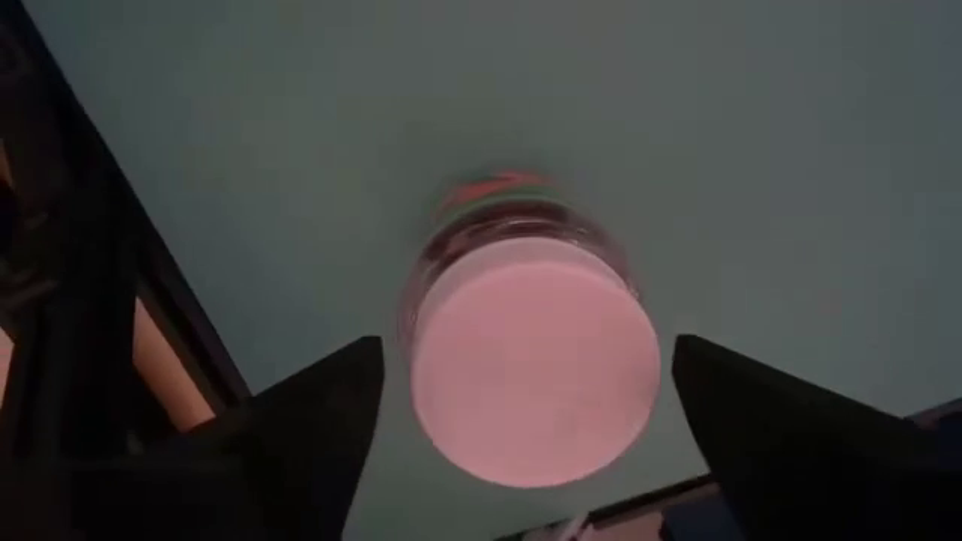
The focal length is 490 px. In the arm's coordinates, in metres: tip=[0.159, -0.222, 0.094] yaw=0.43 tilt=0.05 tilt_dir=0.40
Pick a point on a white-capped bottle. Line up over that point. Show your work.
White-capped bottle: pixel (529, 374)
Going straight down, the gripper lands at: (530, 359)
Error right in the picture ≈ -0.003 m
Error up in the picture ≈ 0.008 m (measured parallel to the ground, though from here the point appears below the landing spot)
Picture right, in the arm's axes = (cos(yaw), sin(yaw)) = (cos(0.43), sin(0.43)) = (0.909, 0.417)
Picture up, in the arm's axes = (-sin(yaw), cos(yaw)) = (-0.417, 0.909)
Move = error right × picture right + error up × picture up = -0.003 × (0.909, 0.417) + 0.008 × (-0.417, 0.909) = (-0.006, 0.006) m
New position = tip + move = (0.159, -0.222) + (-0.006, 0.006) = (0.153, -0.216) m
Length of the move = √((-0.006)² + 0.006²) = 0.008 m
Lined up to begin with (within 0.02 m)? 0.008 < 0.02, so yes
